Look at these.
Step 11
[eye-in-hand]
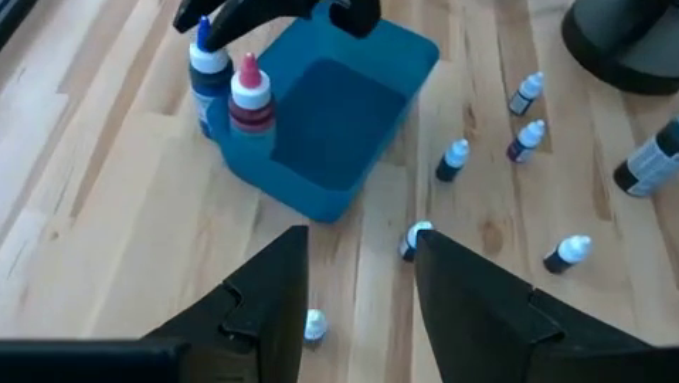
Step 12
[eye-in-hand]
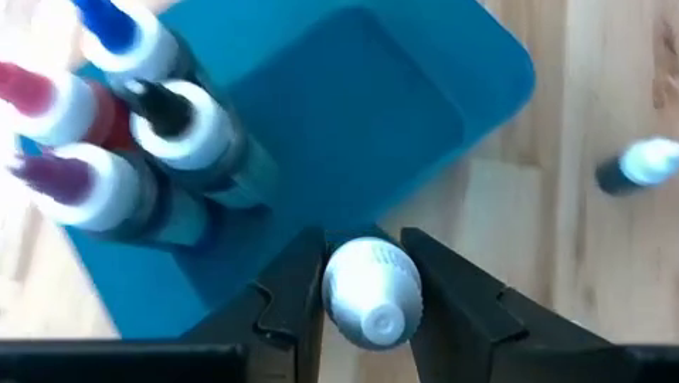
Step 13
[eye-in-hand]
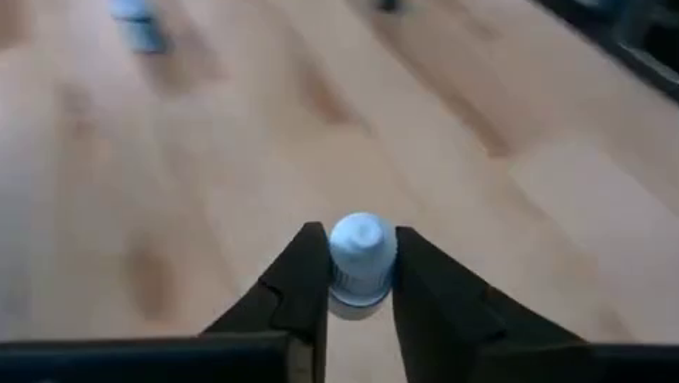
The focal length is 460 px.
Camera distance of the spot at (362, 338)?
about 16.7 cm

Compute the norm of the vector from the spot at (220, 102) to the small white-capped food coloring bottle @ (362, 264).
about 17.3 cm

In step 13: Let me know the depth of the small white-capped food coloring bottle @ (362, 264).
about 9.1 cm

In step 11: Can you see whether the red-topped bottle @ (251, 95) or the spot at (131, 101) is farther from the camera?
the spot at (131, 101)

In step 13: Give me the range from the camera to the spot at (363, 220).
about 9.5 cm

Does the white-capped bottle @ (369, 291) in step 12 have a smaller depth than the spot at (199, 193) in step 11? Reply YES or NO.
YES

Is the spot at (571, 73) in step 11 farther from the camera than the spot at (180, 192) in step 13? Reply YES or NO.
YES

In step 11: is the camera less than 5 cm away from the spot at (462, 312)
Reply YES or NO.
NO

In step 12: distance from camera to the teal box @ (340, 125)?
about 24.1 cm

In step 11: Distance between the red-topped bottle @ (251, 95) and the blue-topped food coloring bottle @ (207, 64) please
about 4.5 cm

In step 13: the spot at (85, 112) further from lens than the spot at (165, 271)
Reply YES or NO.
YES

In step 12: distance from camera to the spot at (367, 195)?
about 23.3 cm

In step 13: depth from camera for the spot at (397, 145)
about 21.6 cm

